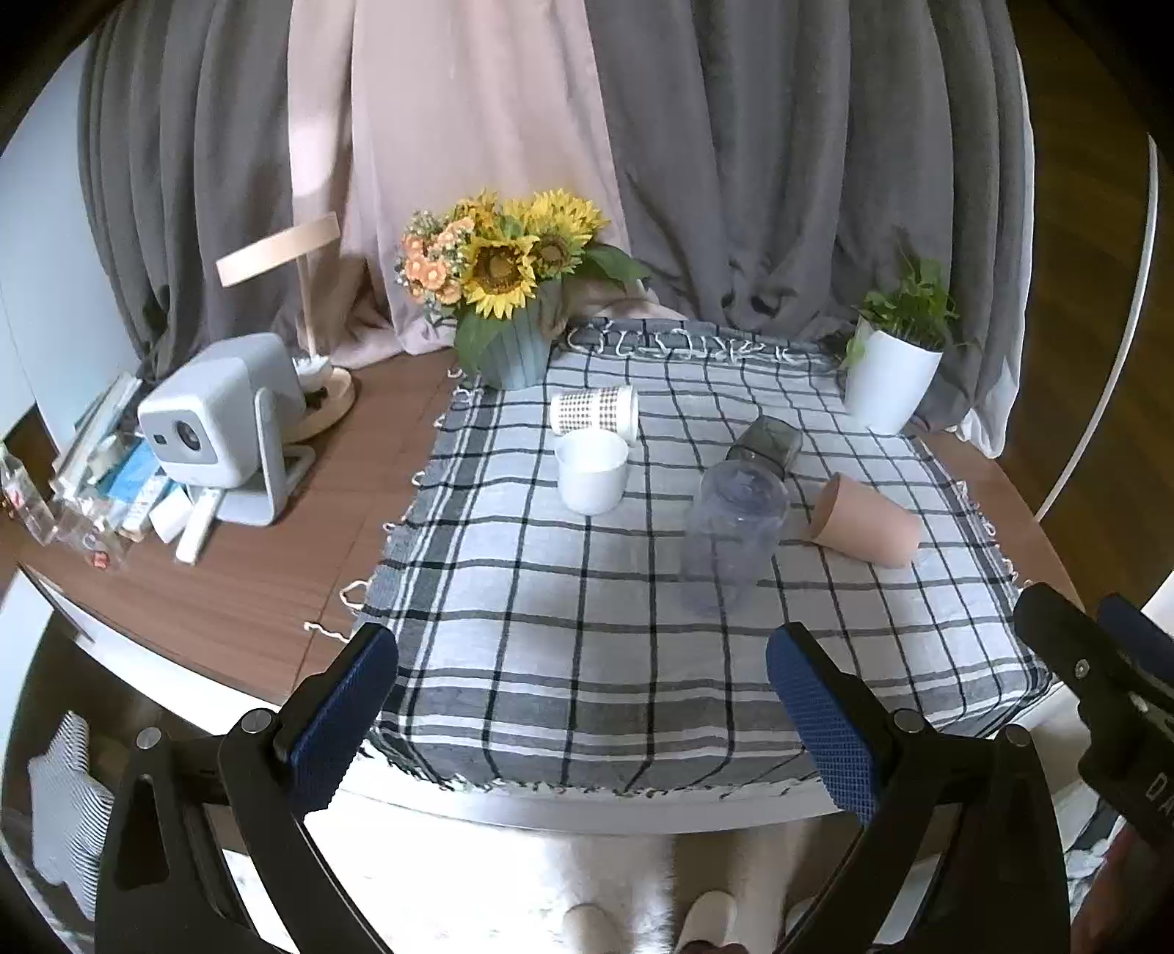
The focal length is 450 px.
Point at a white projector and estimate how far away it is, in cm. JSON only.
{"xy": [213, 419], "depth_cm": 31.6}
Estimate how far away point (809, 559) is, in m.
0.401
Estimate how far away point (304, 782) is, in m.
0.057
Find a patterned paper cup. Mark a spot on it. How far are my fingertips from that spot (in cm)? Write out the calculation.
Where the fingertips would meet: at (582, 616), depth: about 13.1 cm
Patterned paper cup: at (595, 412), depth: about 49.1 cm
Ahead = object depth - fingertip depth = 49.1 - 13.1 = 36.0 cm
Right of the fingertips: about 1.4 cm
Down from the fingertips: about -13.0 cm
Distance = sqrt(ahead^2 + right^2 + down^2) = sqrt(36.0^2 + 1.4^2 + (-13.0)^2) = 38.3 cm
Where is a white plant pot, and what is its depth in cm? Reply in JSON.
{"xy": [888, 375], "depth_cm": 50.4}
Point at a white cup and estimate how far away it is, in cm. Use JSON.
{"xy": [591, 470], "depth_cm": 43.7}
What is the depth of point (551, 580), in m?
0.388
